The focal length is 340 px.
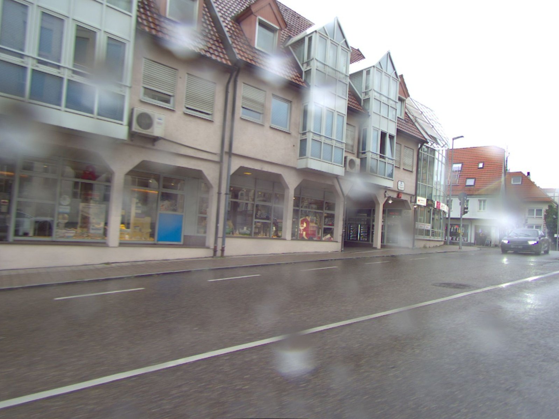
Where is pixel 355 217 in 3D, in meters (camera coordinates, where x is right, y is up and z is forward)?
(6.20, -0.65, 28.43)

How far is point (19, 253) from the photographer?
8.38 meters

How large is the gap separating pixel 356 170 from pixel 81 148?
11.3 m

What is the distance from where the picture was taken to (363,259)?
12.1 metres

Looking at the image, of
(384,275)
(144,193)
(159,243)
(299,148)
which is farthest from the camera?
(144,193)

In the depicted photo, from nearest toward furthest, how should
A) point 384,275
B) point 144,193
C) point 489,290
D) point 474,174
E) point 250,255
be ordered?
point 489,290 → point 384,275 → point 250,255 → point 144,193 → point 474,174

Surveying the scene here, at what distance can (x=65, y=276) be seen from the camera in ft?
29.4

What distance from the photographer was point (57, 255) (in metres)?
8.92

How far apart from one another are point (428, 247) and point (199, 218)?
12753 mm

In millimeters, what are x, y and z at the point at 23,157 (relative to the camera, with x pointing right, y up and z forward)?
(-9167, 1799, 12125)

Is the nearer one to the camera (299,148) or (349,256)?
(349,256)

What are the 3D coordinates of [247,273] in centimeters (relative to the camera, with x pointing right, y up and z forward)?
(-120, -230, 1283)

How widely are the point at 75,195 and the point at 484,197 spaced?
136 feet

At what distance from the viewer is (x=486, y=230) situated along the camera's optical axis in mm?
41812

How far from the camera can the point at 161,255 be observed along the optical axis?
1075cm

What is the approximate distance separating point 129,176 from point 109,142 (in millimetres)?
5040

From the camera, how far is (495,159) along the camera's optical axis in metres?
42.9

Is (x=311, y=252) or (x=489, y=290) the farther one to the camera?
(x=311, y=252)

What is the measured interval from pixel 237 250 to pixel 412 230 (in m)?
12.2

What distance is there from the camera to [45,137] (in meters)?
8.69

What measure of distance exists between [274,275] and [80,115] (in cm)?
857

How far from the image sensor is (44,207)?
506 inches

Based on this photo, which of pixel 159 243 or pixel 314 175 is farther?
pixel 314 175
